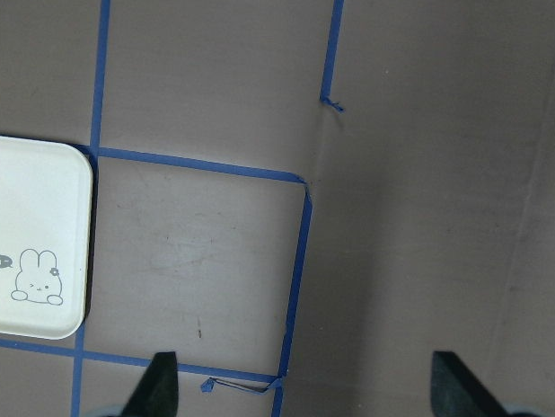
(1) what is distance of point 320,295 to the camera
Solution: approximately 47.7 cm
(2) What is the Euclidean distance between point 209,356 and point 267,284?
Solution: approximately 11.1 cm
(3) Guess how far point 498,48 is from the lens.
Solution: approximately 43.9 cm
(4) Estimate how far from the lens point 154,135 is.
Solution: approximately 45.2 cm
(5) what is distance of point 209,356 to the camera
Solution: approximately 48.8 cm
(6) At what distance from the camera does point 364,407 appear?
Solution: approximately 49.7 cm
